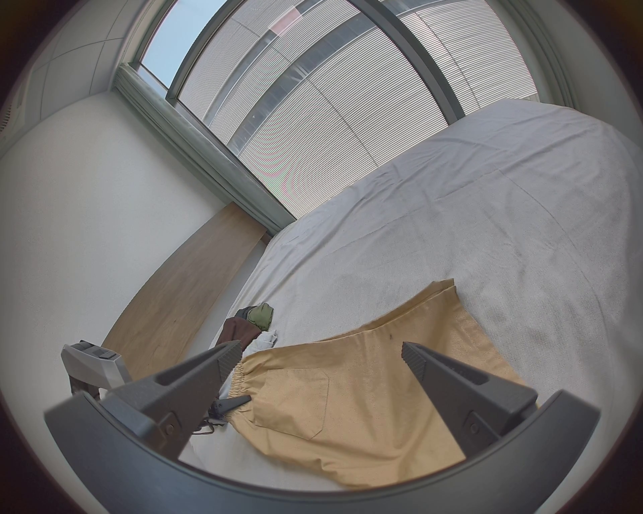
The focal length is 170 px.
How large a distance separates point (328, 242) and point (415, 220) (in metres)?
0.337

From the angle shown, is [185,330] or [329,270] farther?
[185,330]

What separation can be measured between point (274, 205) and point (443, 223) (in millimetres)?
1218

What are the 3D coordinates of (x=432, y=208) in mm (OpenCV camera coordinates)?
(285, -126, 386)

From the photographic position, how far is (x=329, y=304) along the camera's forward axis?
42.7cm

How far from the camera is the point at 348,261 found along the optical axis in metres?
0.493

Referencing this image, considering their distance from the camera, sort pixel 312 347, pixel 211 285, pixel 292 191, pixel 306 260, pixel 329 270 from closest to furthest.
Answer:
1. pixel 312 347
2. pixel 329 270
3. pixel 306 260
4. pixel 211 285
5. pixel 292 191

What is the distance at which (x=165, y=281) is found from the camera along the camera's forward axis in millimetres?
771

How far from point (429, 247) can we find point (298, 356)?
342 millimetres

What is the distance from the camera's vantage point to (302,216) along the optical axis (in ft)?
4.327

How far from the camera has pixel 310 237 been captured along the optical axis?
2.772 feet

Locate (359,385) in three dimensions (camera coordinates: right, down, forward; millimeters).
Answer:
(57, 190, 220)

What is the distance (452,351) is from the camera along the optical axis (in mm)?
170

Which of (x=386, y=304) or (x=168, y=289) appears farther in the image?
(x=168, y=289)

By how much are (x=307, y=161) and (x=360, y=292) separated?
108.7cm

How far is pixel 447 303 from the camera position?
0.210 metres

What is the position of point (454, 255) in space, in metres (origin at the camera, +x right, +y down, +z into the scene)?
(0.242, -0.004, 0.266)

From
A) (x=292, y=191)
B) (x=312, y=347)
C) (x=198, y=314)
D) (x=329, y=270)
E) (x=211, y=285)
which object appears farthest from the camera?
(x=292, y=191)

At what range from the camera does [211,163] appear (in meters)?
1.075

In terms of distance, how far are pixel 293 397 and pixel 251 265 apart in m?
1.106

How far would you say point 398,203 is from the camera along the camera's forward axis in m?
0.514

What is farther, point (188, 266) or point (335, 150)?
point (335, 150)

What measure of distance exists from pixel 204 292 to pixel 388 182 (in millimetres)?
1151
